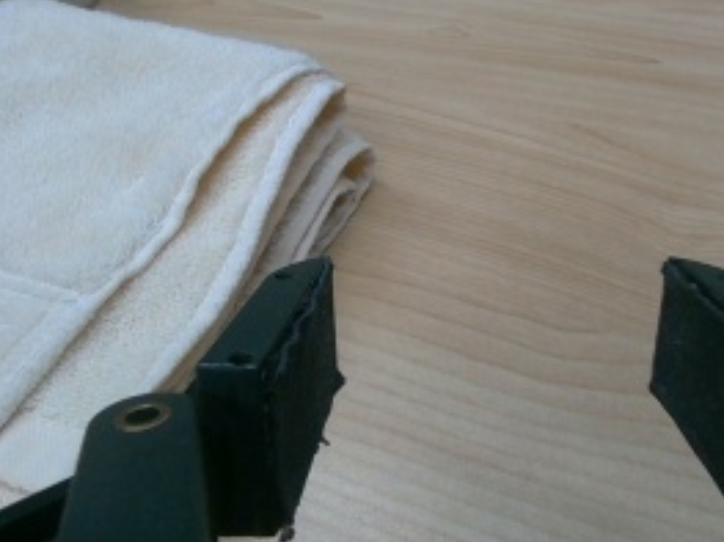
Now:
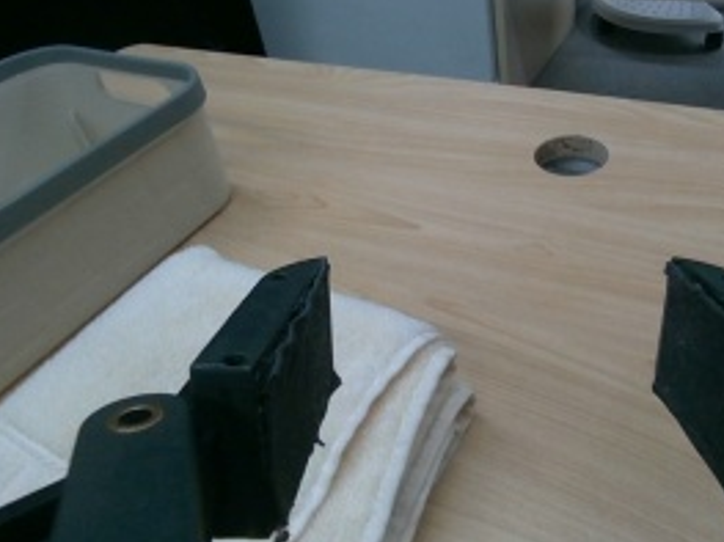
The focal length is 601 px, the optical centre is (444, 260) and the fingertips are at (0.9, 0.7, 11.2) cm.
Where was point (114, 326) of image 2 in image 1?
out of view
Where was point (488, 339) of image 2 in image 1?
[394, 114]
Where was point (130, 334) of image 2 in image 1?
out of view
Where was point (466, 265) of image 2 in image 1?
[372, 49]
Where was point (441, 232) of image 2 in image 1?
[345, 20]
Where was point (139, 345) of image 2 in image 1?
out of view
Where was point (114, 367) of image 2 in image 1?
out of view
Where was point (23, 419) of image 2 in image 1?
out of view
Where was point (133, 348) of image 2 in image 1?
out of view
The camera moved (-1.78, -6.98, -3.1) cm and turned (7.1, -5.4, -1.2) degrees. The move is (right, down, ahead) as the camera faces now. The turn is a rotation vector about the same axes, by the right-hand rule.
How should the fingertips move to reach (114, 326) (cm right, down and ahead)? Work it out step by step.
In image 1: out of view, so can't triangulate
Depth by eye ≈ 24.9 cm
Right of the camera = (x - centre x) × depth / focal length = (114 - 444) × 24.9 / 601 = -13.7 cm
Down from the camera = (y - centre y) × depth / focal length = (326 - 260) × 24.9 / 601 = 2.7 cm
From the fingertips = (right, down, depth) - fingertips = (-13.7, 2.7, 24.9) - (0.9, 0.7, 11.2) = (-14.6, 2.0, 13.7) cm
Would the fingertips close on that exact spot? no
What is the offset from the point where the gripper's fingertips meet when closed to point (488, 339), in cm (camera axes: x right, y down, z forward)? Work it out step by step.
In image 1: (394, 114)
Lens distortion: small
Without the rotation = (394, 114) rotated by (-7.1, 5.4, 1.2) degrees = (454, 191)
Disparity in y = 191 - 339 = -148 px
Pixels from centre = 191 - 260 = -69 px
Depth = (focal length × move down - pixels from centre × move ahead) / disparity = (601 × (-6.98) - (-69) × (-3.1)) / (-148) = (-4194.98 - 213.9) / (-148) = -4408.88 / (-148) = 29.8 cm
Right of the camera = (x - centre x) × depth / focal length = (488 - 444) × 29.8 / 601 = 2.2 cm
Down from the camera = (y - centre y) × depth / focal length = (339 - 260) × 29.8 / 601 = 3.9 cm
From the fingertips = (right, down, depth) - fingertips = (2.2, 3.9, 29.8) - (0.9, 0.7, 11.2) = (1.3, 3.2, 18.6) cm
Would the fingertips close on that exact spot? no
